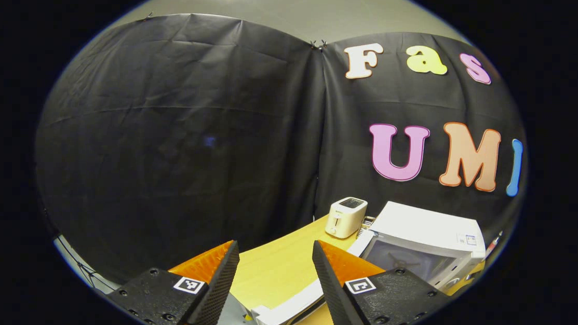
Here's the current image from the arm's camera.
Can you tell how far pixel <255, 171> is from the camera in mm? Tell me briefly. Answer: Pixel <255, 171> sits 744 millimeters from the camera.
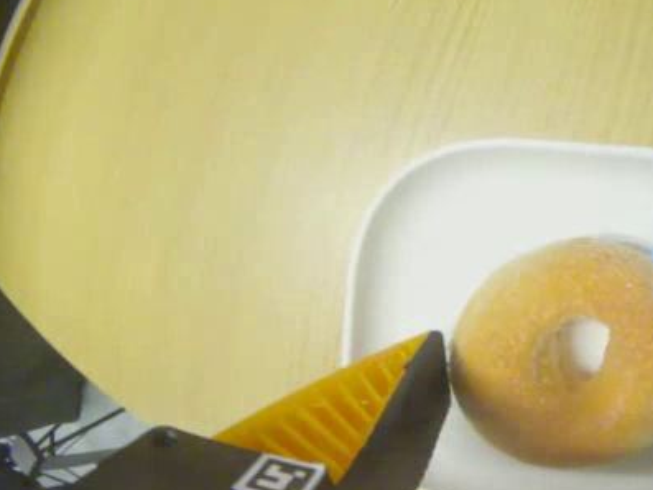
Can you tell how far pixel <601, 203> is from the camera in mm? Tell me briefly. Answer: Pixel <601, 203> sits 138 millimeters from the camera.
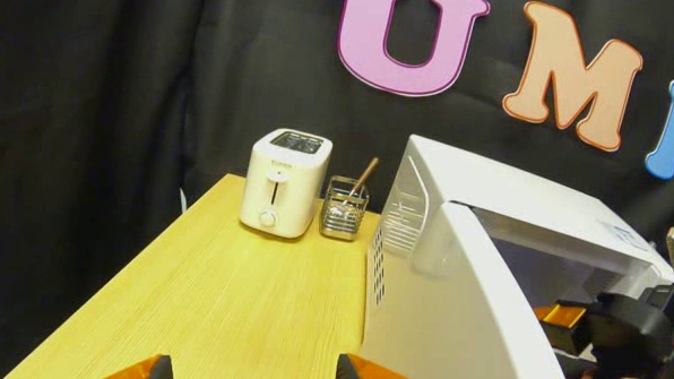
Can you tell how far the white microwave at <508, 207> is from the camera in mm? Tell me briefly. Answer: The white microwave at <508, 207> sits 337 millimeters from the camera.
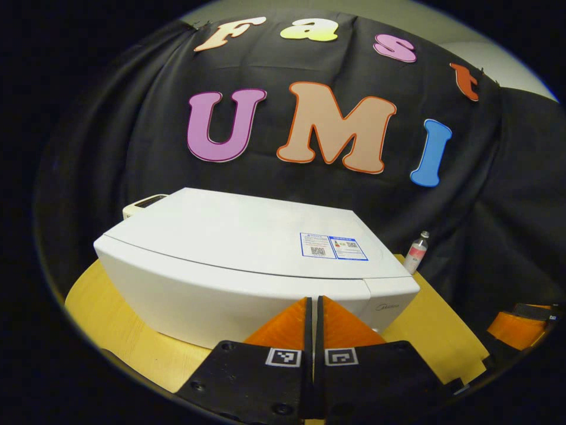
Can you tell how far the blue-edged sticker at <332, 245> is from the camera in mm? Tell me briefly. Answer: The blue-edged sticker at <332, 245> sits 229 millimeters from the camera.
